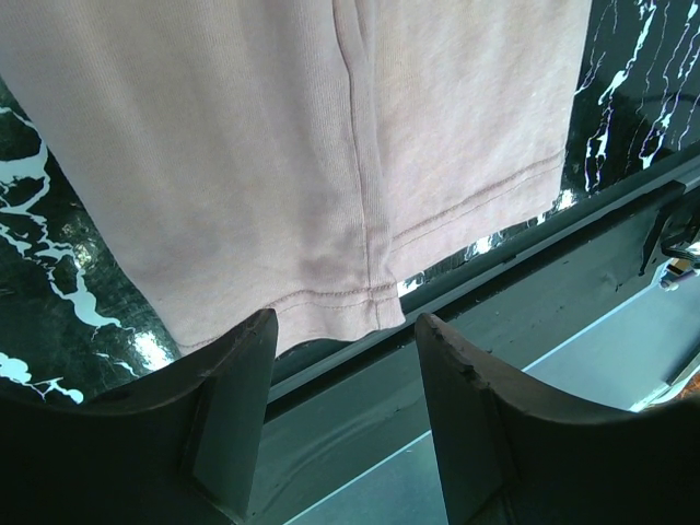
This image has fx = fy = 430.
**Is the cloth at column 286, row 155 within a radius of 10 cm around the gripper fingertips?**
Yep

